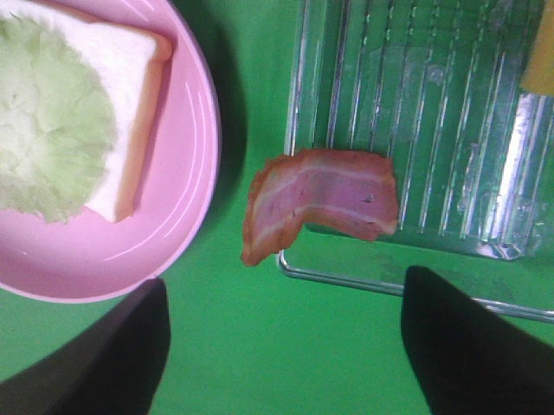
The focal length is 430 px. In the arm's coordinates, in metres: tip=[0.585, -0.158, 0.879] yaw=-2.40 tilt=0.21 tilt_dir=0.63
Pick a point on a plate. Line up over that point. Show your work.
Plate: at (87, 259)
Where the gripper would land: (319, 178)
Gap right in the picture ~ -0.144 m
Gap up in the picture ~ -0.065 m
Picture right, in the arm's axes = (cos(yaw), sin(yaw)) = (cos(-2.40), sin(-2.40)) = (-0.737, -0.675)
Picture up, in the arm's axes = (-sin(yaw), cos(yaw)) = (0.675, -0.737)
Move = gap right * picture right + gap up * picture up = -0.144 * (-0.737, -0.675) + (-0.065) * (0.675, -0.737) = (0.062, 0.145) m
Target = tip + move = (0.585, -0.158) + (0.062, 0.145) = (0.647, -0.013) m
Length of the move = sqrt(0.062**2 + 0.145**2) = 0.158 m
Lined up before the move (within 0.02 m)? 0.158 >= 0.02, so no
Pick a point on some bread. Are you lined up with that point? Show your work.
Bread: at (127, 56)
Where the gripper would land: (319, 178)
Gap right in the picture ~ -0.099 m
Gap up in the picture ~ 0.059 m
Picture right, in the arm's axes = (cos(yaw), sin(yaw)) = (cos(-2.40), sin(-2.40)) = (-0.737, -0.675)
Picture up, in the arm's axes = (-sin(yaw), cos(yaw)) = (0.675, -0.737)
Move = gap right * picture right + gap up * picture up = -0.099 * (-0.737, -0.675) + 0.059 * (0.675, -0.737) = (0.113, 0.023) m
Target = tip + move = (0.585, -0.158) + (0.113, 0.023) = (0.698, -0.135) m
Length of the move = sqrt(0.113**2 + 0.023**2) = 0.115 m
Lined up (within 0.02 m)? 0.115 >= 0.02, so no
